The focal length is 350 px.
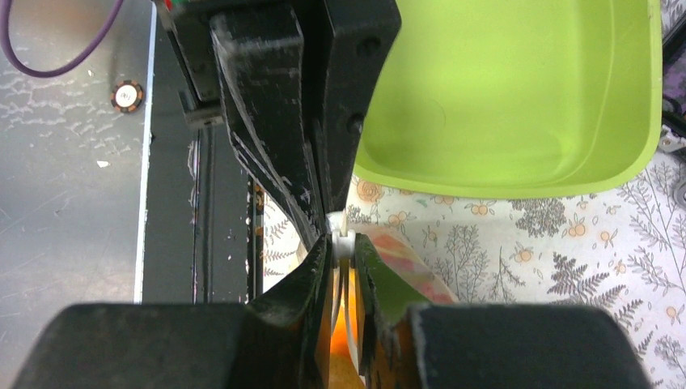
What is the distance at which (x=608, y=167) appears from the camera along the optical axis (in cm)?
29.8

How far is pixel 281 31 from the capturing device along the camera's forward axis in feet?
0.293

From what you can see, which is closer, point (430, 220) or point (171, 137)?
point (430, 220)

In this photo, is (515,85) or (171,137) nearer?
(515,85)

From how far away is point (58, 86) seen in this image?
1.397 ft

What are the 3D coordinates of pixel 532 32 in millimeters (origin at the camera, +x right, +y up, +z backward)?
(203, 181, -378)

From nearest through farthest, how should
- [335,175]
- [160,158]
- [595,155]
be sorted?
[335,175] → [595,155] → [160,158]

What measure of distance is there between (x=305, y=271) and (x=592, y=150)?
1.137ft

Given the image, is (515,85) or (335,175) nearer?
(335,175)

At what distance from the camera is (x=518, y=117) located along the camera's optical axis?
1.199 ft

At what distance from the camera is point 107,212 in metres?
0.395

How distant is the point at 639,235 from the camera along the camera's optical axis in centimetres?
34.1

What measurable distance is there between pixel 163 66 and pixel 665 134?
533 millimetres

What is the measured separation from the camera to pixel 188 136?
39.8 cm

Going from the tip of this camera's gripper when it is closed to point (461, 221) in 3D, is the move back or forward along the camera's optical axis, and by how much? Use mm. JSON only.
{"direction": "forward", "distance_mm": 210}

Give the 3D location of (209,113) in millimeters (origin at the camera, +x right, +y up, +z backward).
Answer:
(-64, 40, -162)

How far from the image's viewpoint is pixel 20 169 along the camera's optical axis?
415mm

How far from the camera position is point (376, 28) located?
97mm

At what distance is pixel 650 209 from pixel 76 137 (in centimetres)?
63.3

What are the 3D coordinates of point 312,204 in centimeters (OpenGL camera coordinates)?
(-1.4, -0.3, -14.5)

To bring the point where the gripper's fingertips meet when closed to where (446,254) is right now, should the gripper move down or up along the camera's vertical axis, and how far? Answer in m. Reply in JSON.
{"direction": "down", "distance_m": 0.039}

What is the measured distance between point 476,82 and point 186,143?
330 mm

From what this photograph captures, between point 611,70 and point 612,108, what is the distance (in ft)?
0.124

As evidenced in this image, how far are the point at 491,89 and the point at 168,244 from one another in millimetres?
388

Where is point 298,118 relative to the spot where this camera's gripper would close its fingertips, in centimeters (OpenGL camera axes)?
(-1.5, 4.5, 3.3)

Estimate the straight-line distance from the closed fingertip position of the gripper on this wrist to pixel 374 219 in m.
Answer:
0.221

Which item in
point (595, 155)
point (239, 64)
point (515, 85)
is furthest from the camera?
point (515, 85)
